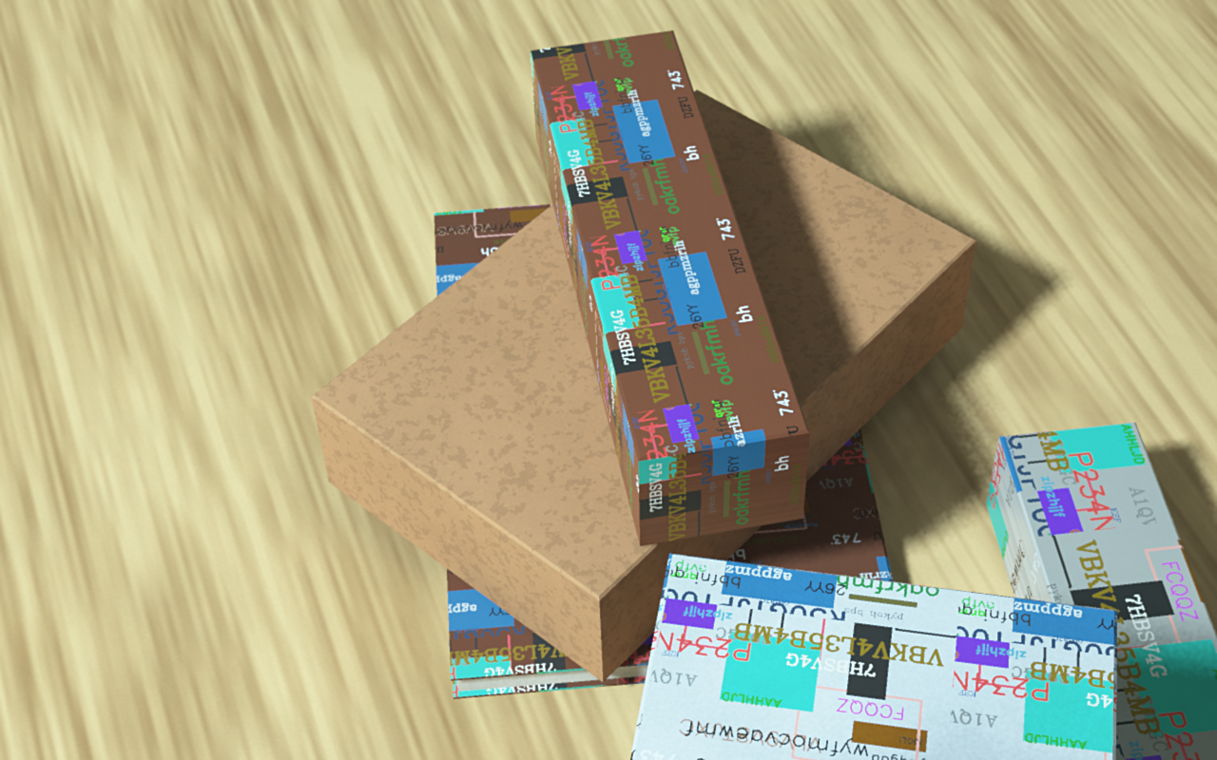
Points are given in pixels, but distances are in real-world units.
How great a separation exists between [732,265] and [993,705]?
21.0 cm

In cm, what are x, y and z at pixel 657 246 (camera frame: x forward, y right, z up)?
(60.6, 1.5, 4.0)

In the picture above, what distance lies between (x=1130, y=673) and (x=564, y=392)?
7.36 inches

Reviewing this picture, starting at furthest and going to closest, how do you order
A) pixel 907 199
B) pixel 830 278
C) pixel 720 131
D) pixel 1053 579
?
pixel 907 199, pixel 720 131, pixel 830 278, pixel 1053 579

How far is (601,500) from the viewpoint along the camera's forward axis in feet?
1.949

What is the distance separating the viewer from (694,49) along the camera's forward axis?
81.4 cm

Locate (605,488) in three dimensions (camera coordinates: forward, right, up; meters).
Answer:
(0.597, -0.001, -0.032)

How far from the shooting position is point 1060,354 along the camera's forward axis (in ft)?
2.301

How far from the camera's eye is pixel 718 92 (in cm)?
79.7

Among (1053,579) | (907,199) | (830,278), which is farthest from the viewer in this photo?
(907,199)

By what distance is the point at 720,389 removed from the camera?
1.863 feet

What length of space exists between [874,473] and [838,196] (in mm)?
94

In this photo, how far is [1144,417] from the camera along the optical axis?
0.682 metres

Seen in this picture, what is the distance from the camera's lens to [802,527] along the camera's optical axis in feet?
2.102

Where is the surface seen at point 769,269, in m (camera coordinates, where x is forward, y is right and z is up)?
(0.655, 0.052, 0.036)

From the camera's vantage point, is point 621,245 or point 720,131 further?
point 720,131

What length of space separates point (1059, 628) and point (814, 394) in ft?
0.641

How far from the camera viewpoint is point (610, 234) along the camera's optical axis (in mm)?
609

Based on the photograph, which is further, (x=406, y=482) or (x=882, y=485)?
(x=882, y=485)

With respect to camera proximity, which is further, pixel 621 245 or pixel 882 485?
pixel 882 485

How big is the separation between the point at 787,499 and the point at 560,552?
6.7cm

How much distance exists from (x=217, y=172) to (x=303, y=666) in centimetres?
23.2

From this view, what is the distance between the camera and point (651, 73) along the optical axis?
65.8 centimetres
